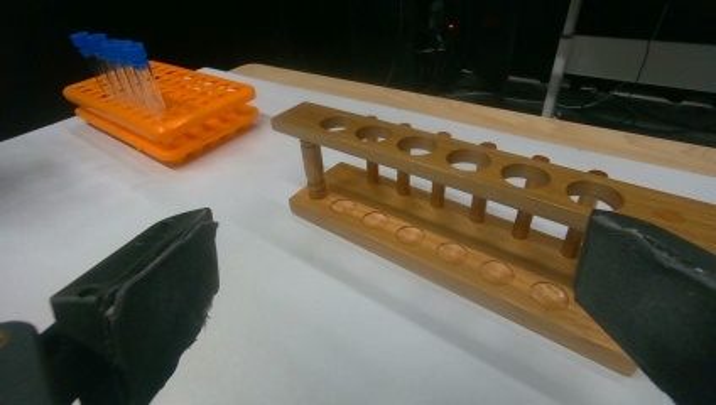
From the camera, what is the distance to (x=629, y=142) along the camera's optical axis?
38.6 cm

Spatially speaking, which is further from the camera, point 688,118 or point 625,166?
point 688,118

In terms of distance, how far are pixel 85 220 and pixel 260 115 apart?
0.23m

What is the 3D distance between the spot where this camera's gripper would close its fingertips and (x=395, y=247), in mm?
135

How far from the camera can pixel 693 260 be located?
0.06m

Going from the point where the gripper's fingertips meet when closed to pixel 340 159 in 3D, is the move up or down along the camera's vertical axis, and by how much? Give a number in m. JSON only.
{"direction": "up", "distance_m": 0.049}

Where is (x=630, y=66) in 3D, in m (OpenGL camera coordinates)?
(1.034, 0.512, -1.376)

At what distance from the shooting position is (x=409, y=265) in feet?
0.80

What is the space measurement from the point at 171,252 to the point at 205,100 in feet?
1.21

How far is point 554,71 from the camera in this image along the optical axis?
1.48 m

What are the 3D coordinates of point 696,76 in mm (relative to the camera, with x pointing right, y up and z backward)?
(1193, 440, -1283)

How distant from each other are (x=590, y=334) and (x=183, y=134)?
38.8cm

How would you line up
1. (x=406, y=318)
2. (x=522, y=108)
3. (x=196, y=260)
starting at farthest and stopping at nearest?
1. (x=522, y=108)
2. (x=406, y=318)
3. (x=196, y=260)

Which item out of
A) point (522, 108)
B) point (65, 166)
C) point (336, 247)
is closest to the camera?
point (336, 247)

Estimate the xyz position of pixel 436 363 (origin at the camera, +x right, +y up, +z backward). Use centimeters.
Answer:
(4.2, -8.6, -19.4)

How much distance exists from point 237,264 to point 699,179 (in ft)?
1.23

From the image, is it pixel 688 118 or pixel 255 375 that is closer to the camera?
pixel 255 375

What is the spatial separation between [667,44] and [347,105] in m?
1.43

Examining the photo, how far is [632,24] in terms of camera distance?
1.50m

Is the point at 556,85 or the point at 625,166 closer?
the point at 625,166

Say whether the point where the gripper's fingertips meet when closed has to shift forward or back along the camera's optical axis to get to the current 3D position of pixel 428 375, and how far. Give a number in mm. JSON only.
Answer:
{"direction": "forward", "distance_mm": 77}

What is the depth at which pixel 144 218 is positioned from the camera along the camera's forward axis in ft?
1.03

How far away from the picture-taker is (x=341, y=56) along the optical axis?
1.61 m

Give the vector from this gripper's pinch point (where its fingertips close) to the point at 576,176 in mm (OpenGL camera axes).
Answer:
(95, 19, -60)

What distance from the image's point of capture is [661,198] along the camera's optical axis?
0.16m

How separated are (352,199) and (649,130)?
5.886 feet

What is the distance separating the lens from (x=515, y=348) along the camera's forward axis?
0.647 feet
